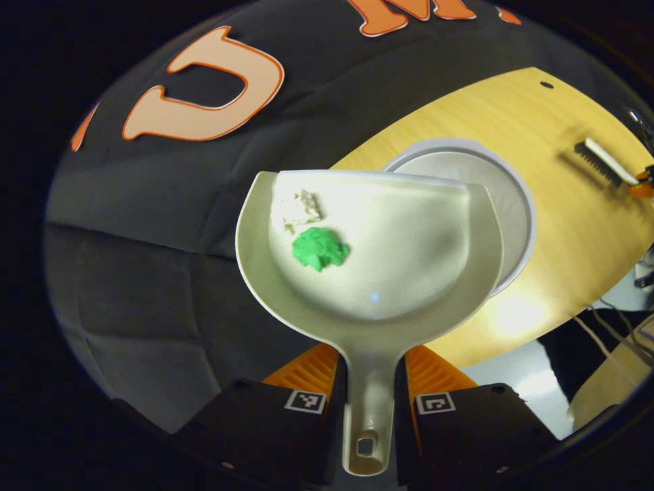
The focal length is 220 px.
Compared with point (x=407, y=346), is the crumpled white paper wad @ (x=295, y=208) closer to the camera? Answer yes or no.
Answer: no
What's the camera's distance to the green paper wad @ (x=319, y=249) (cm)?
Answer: 16.2 centimeters
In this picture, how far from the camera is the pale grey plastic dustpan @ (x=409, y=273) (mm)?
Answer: 152 millimeters
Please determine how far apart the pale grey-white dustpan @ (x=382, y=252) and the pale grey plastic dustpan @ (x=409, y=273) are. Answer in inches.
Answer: 1.1 inches
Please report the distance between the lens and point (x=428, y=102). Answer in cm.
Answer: 39.6 centimeters
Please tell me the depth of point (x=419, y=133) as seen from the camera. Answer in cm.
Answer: 41.0 centimeters
